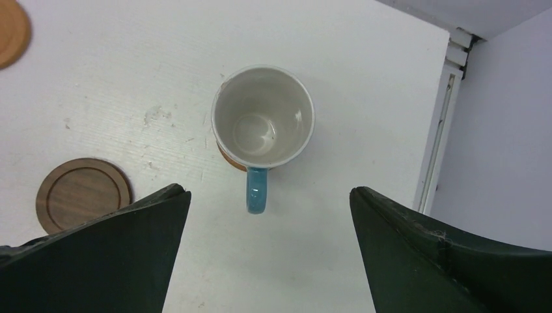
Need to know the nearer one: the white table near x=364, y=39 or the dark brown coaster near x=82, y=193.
The dark brown coaster
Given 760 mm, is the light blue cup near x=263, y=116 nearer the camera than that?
Yep
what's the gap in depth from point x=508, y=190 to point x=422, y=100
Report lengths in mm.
Approx. 66 mm
